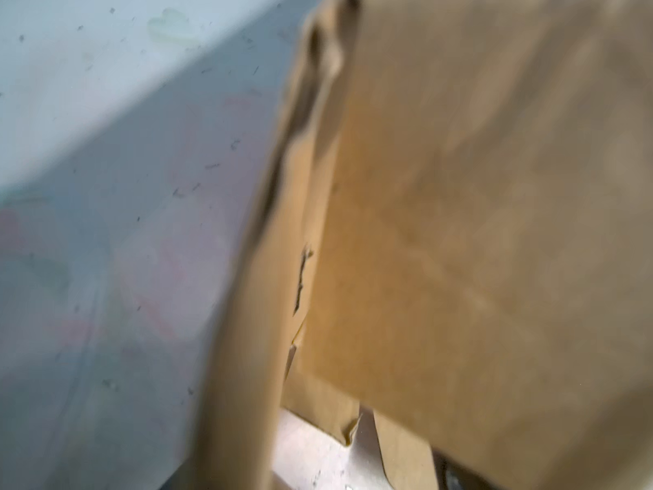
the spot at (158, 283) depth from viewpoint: 15.9 cm
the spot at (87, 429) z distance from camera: 12.5 cm
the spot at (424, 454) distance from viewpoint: 15.9 cm
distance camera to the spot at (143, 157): 18.8 cm
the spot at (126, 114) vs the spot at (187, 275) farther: the spot at (126, 114)
